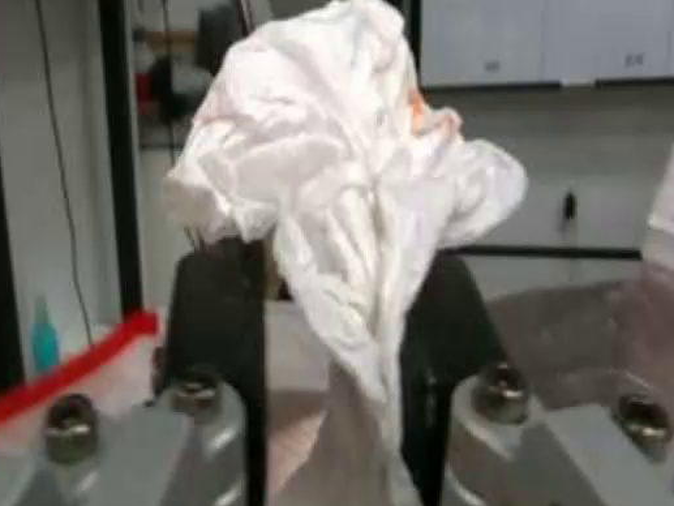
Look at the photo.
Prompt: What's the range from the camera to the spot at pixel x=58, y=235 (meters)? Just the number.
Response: 1.1

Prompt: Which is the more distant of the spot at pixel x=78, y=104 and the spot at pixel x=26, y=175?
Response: spot at pixel x=78, y=104

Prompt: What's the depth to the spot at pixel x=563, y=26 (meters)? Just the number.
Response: 2.4

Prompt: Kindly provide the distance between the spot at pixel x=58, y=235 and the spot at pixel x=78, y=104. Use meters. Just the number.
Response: 0.2

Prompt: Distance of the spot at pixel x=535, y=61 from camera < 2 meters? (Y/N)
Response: N

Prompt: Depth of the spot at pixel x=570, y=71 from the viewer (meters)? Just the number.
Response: 2.5

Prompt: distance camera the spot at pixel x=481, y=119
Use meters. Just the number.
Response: 2.7

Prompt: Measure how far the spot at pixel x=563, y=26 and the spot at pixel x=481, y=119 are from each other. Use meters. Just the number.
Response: 0.4

